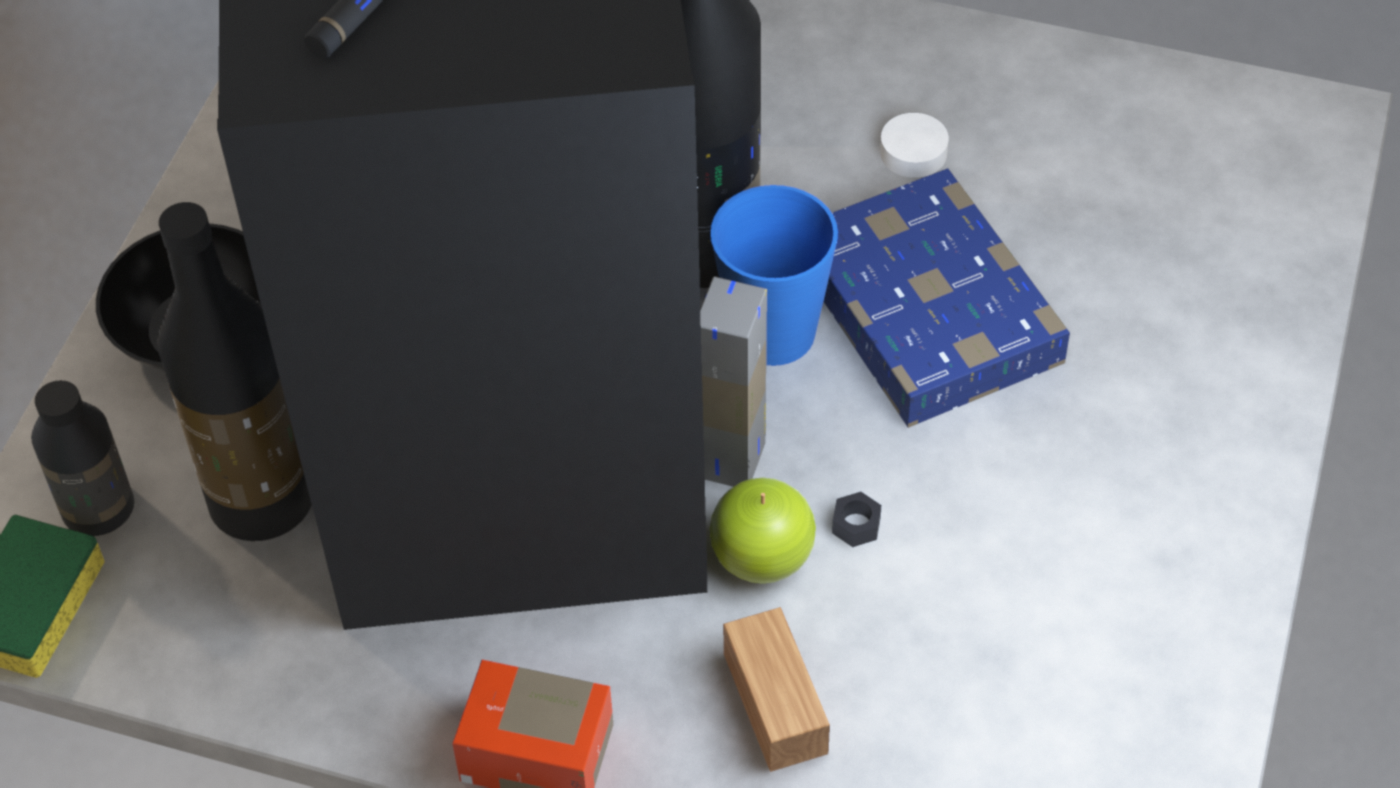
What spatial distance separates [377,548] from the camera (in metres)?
1.613

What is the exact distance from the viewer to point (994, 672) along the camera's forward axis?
165.9 cm

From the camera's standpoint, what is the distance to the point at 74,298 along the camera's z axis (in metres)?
2.902

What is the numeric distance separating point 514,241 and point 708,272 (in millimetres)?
479

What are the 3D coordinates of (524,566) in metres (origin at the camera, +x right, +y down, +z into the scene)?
(-0.118, 0.116, 1.649)

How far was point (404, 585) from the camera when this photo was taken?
65.03 inches

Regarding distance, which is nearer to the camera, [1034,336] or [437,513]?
[437,513]

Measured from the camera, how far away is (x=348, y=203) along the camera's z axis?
52.91 inches

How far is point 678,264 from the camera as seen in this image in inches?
55.75

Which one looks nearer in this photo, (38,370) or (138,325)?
(138,325)

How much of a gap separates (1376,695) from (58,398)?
1.481 meters

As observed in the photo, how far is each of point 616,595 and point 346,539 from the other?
0.200m

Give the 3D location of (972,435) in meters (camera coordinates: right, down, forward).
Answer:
(0.197, 0.030, 1.778)

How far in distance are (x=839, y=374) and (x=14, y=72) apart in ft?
5.525

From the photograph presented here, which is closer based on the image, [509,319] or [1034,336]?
[509,319]

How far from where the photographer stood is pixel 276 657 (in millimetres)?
1675

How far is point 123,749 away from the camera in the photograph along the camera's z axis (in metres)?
2.539
